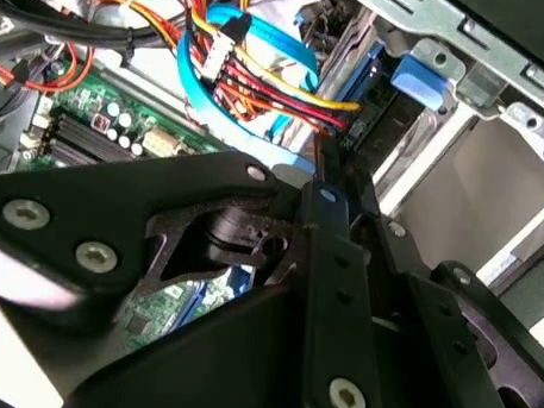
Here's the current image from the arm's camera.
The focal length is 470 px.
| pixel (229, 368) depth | 7.0 centimeters |
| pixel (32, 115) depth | 33.5 centimeters |
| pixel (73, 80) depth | 30.0 centimeters |
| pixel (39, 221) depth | 7.2 centimeters |
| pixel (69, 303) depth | 6.7 centimeters |
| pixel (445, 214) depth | 26.2 centimeters |
